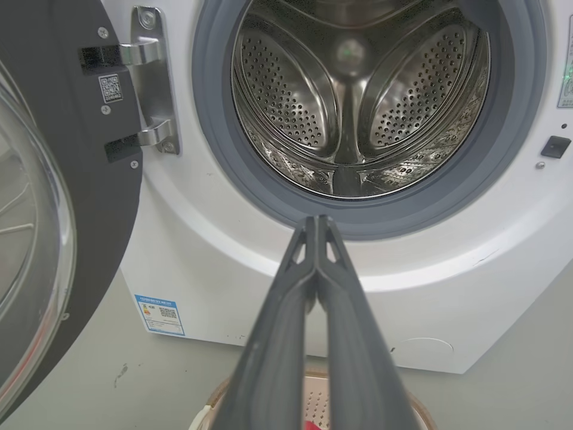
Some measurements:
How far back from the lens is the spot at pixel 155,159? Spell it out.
fourteen inches
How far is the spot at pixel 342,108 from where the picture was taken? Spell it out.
twenty-six inches
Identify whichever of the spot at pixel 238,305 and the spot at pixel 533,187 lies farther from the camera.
the spot at pixel 238,305
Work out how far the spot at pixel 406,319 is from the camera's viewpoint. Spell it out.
seventeen inches
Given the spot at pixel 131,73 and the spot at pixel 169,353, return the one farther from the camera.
the spot at pixel 169,353
